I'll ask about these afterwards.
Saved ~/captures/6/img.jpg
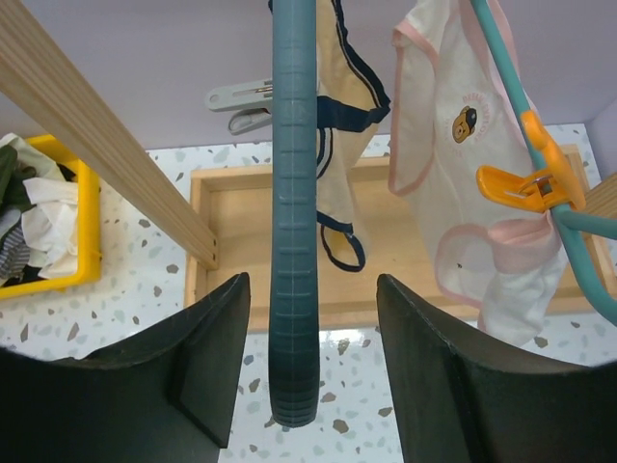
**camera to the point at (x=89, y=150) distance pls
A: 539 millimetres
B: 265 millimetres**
B

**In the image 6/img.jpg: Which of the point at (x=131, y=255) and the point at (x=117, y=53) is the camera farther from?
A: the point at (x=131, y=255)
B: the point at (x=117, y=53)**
A

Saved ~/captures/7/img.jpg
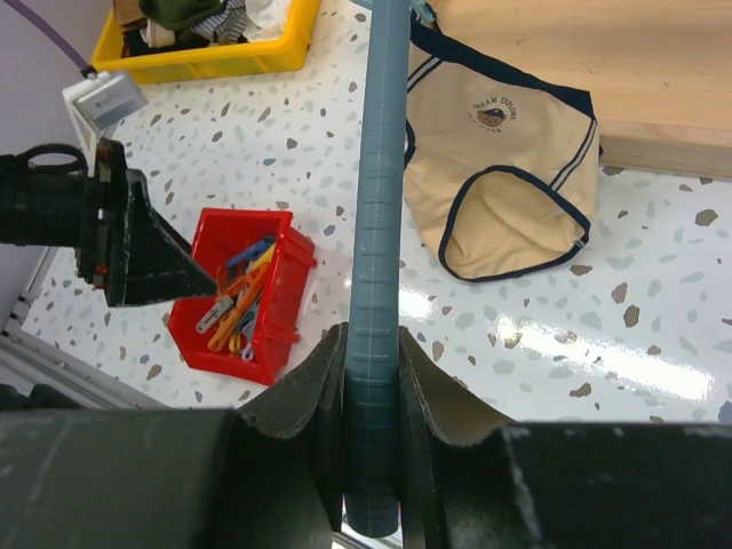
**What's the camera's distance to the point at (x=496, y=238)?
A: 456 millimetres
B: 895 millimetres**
A

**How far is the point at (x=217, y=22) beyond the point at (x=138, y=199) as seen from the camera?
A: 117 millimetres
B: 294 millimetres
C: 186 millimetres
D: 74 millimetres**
B

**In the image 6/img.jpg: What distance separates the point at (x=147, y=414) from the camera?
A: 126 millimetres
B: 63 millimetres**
B

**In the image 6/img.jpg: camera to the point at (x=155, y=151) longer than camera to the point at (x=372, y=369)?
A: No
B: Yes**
B

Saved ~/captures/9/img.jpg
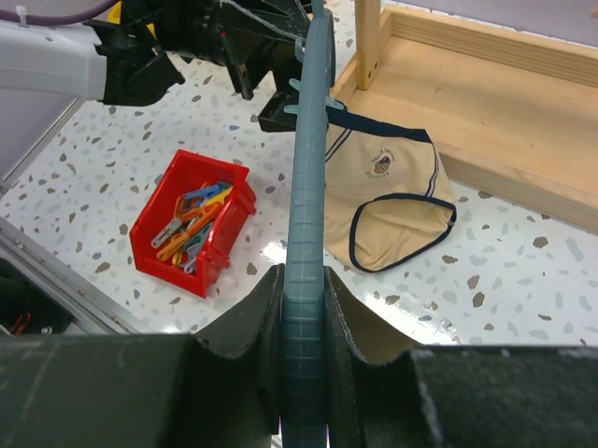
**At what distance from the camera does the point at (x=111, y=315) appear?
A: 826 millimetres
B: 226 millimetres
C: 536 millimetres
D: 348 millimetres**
C

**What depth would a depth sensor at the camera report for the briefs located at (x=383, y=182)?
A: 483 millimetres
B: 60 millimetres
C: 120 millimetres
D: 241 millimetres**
A

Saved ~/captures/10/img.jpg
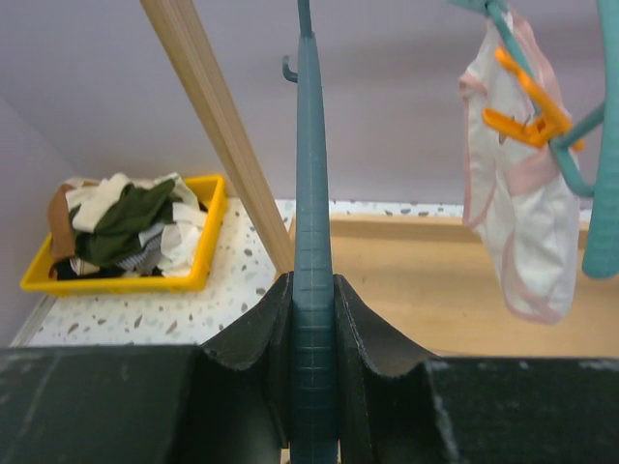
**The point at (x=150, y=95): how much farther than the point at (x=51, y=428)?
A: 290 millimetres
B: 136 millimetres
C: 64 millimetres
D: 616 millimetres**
D

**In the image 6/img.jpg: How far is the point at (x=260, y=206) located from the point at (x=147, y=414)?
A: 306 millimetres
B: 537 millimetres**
B

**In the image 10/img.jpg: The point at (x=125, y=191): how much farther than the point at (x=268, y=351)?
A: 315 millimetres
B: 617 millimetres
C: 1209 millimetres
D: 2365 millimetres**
B

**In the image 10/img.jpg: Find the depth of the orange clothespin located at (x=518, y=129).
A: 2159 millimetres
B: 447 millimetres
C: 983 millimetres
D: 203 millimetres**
D

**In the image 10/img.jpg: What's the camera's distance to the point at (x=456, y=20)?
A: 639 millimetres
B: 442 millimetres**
B

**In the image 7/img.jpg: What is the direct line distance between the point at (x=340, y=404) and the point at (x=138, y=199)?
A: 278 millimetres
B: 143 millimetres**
A

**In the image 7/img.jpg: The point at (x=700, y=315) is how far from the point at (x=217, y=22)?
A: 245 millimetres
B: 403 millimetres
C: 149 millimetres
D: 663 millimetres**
D

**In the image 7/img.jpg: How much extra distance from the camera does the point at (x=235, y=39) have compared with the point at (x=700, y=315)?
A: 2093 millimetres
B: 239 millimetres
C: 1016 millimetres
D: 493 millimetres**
B

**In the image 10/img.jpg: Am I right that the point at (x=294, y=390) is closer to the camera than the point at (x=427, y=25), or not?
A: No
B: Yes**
B

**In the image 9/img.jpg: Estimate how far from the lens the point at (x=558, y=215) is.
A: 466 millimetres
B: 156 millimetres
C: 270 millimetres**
A

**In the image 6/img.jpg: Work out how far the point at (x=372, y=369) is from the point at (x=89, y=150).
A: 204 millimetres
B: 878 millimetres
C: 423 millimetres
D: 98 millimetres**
C

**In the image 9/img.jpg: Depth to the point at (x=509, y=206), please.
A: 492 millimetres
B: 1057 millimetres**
A

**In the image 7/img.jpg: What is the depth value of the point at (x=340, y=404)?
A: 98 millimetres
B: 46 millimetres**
A

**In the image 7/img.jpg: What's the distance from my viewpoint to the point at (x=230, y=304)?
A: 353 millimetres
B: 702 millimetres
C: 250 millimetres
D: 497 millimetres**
D

